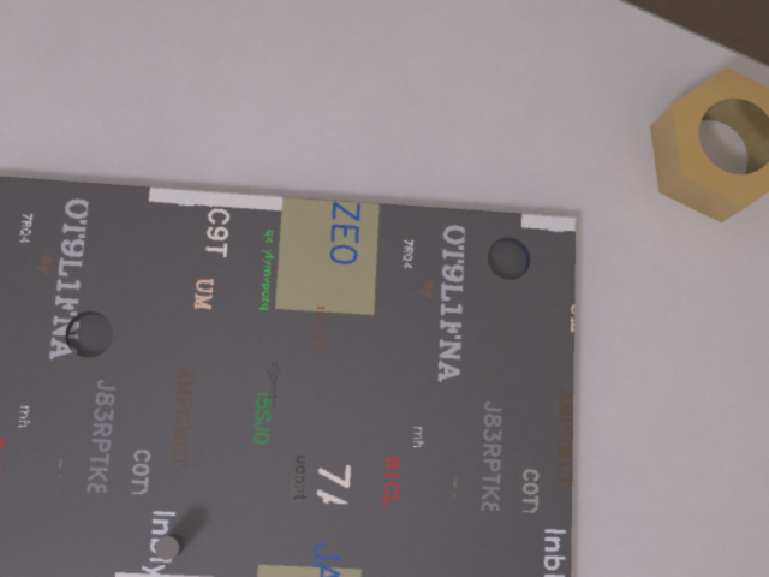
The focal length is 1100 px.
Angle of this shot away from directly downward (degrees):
12
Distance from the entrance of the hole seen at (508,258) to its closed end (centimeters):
0.5
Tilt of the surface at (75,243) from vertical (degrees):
90
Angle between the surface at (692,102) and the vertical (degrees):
90
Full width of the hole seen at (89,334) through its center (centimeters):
1.4
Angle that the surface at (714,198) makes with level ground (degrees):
90
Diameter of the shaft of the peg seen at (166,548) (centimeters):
0.6
